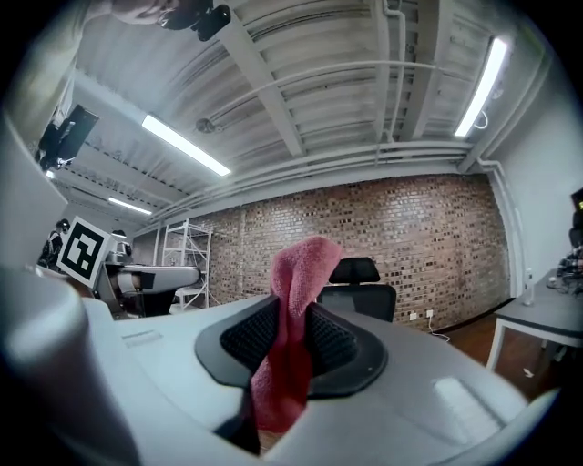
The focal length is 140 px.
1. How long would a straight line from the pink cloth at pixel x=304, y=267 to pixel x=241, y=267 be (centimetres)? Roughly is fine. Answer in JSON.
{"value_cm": 235}
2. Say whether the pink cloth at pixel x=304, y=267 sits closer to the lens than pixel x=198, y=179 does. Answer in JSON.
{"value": true}
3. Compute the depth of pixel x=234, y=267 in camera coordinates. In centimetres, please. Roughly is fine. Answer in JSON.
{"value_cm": 224}
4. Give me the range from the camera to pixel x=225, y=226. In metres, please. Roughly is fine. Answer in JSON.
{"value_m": 2.54}
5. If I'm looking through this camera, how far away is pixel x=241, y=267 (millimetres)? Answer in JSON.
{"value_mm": 2186}
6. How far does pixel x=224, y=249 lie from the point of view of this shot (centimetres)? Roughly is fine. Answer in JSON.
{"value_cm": 241}
